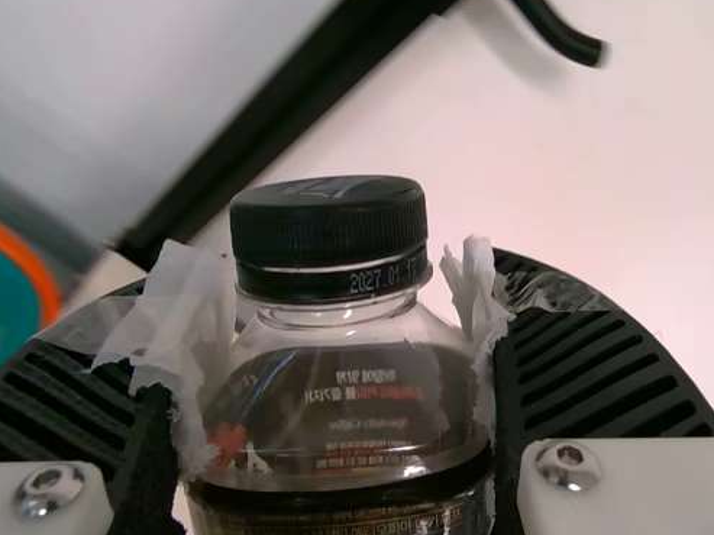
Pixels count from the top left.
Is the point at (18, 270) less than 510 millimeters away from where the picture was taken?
Yes.
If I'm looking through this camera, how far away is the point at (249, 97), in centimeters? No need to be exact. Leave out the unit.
39
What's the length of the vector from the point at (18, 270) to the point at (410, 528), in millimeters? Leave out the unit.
346
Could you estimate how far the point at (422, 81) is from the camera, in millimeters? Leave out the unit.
352
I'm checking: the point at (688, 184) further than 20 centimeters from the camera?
Yes.
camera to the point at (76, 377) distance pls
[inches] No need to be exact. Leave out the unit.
4
